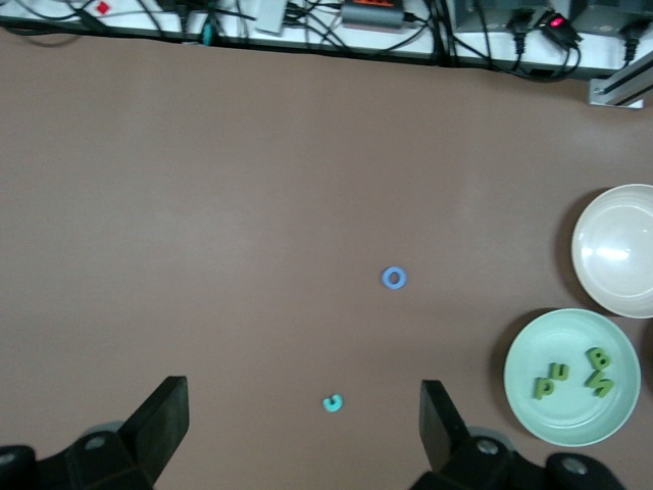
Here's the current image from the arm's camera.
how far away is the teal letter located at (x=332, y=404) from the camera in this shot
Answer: 58.2 cm
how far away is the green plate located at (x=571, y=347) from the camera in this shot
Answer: 59.2 cm
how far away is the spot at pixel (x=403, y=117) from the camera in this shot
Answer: 60.5 cm
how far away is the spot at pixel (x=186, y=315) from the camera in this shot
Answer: 58.6 cm
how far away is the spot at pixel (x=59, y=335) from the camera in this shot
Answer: 58.0 cm
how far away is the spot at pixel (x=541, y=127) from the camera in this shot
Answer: 61.0 cm
